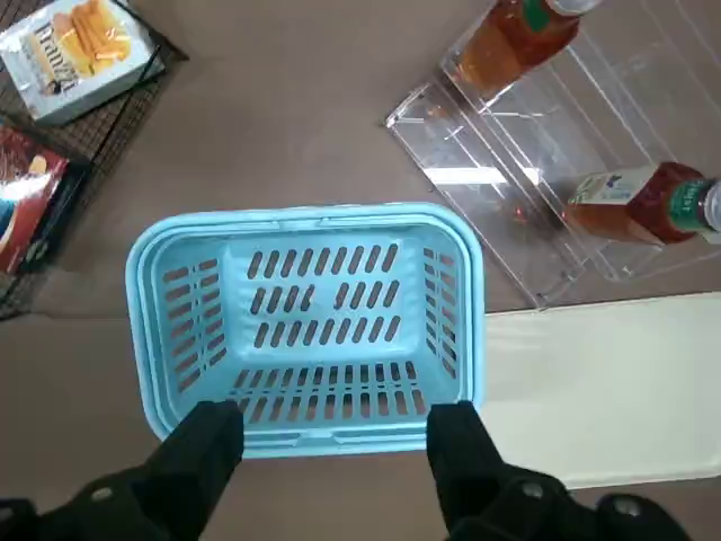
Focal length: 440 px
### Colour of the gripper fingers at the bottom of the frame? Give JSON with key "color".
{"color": "black"}

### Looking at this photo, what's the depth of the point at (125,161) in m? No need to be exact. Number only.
0.55

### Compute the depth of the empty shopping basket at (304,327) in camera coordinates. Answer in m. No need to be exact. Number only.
0.58

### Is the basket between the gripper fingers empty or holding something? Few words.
empty

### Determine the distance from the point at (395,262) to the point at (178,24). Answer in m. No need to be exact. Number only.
0.39

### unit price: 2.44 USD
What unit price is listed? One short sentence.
The listed unit price is 2.44 USD.

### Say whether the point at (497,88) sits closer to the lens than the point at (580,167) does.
yes

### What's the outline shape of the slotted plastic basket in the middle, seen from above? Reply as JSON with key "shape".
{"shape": "rounded rectangle"}

